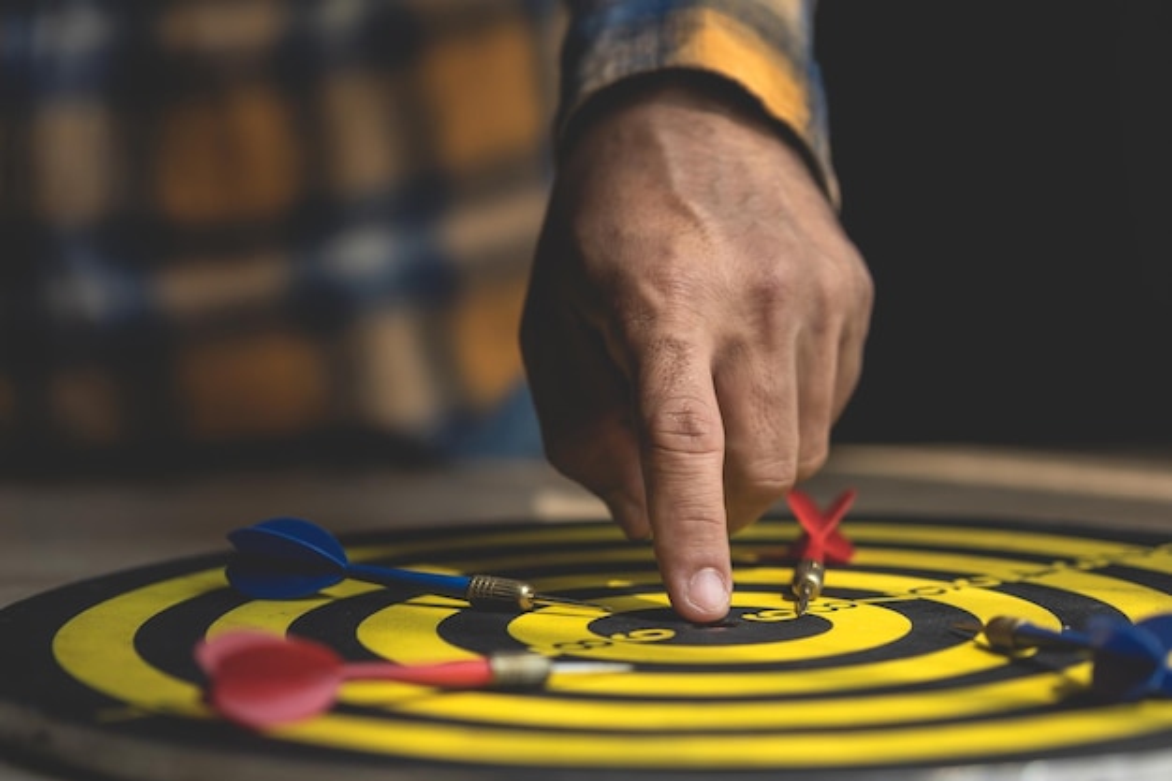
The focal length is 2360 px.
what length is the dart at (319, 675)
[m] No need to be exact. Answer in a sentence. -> Along its longest axis, the dart at (319, 675) measures 0.11 m.
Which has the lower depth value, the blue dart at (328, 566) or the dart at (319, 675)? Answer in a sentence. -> From the camera's viewpoint, the closer of the blue dart at (328, 566) and the dart at (319, 675) is the dart.
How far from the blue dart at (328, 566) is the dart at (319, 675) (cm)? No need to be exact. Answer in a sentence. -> distance from the dart at (319, 675) to the blue dart at (328, 566) is roughly 17 cm
